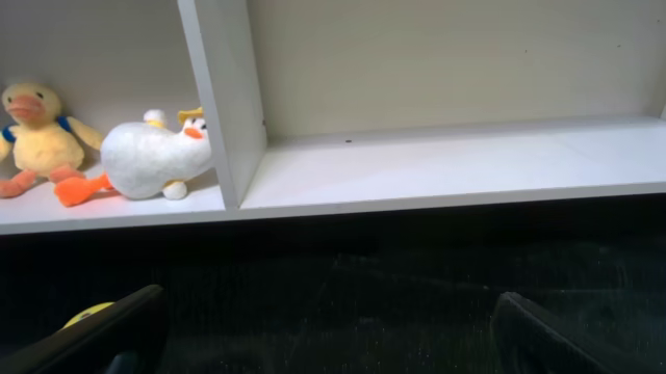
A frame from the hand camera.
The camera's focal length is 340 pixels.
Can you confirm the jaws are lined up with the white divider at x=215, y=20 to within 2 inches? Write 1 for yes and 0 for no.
0
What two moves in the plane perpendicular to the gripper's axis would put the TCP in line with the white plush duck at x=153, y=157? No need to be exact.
7 inches to the left, then 2 inches down
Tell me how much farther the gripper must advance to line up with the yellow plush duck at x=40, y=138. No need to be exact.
11 inches
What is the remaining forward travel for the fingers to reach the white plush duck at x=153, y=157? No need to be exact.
8 inches
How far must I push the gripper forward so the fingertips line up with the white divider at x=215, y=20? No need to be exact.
10 inches
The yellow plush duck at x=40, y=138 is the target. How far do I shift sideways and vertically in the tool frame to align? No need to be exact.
13 inches to the left, then 2 inches down
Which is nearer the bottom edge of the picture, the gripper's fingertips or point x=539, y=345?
point x=539, y=345
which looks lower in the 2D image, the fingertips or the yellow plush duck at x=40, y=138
the fingertips
